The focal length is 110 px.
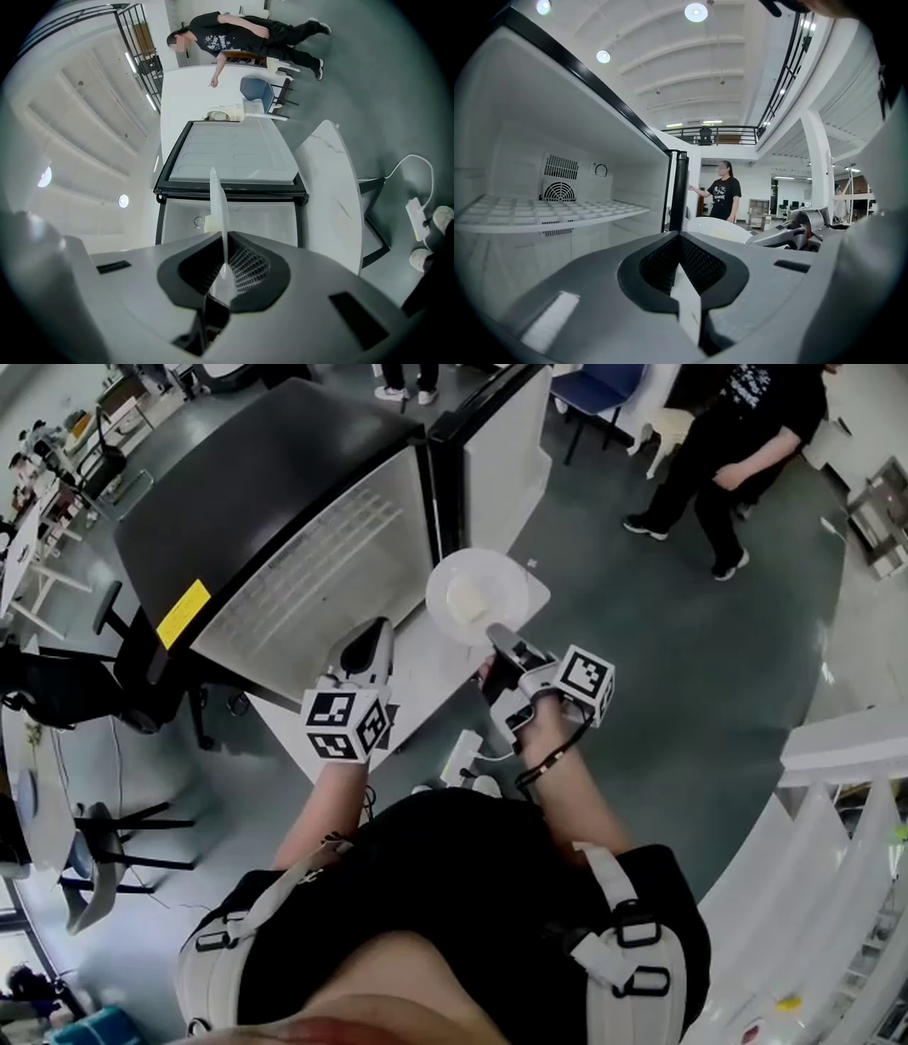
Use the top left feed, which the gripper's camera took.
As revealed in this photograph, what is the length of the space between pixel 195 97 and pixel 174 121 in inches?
29.76

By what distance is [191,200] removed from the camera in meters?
0.315

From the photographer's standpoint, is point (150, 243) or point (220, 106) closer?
point (220, 106)

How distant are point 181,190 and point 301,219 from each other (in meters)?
0.387

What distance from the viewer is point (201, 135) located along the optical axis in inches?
16.69

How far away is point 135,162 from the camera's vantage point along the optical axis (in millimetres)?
4468

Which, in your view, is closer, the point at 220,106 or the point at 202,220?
the point at 202,220

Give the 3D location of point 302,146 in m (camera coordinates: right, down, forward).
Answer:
(0.278, -0.121, 0.342)

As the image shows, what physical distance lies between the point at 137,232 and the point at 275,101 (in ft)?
21.465

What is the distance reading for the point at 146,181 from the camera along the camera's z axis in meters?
4.350

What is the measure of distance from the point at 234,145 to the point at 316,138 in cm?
28.2

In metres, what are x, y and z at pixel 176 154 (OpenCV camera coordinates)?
(-0.179, -0.090, 0.353)

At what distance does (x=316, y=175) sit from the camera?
0.280 m

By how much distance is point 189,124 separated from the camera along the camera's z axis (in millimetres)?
472

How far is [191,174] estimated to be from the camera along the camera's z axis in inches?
11.79

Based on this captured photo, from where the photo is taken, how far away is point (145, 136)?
16.139 feet

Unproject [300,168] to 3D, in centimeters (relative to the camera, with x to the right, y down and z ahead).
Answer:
(27.3, -3.9, 35.3)

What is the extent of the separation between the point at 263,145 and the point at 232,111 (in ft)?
5.773

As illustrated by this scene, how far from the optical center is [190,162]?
34.1cm

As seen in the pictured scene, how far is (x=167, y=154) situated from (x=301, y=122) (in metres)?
3.537

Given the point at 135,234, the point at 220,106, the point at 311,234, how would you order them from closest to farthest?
1. the point at 311,234
2. the point at 220,106
3. the point at 135,234

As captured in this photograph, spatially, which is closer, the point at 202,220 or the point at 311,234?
the point at 311,234

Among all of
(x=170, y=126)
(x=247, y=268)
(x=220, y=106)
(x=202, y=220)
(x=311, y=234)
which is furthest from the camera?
(x=170, y=126)
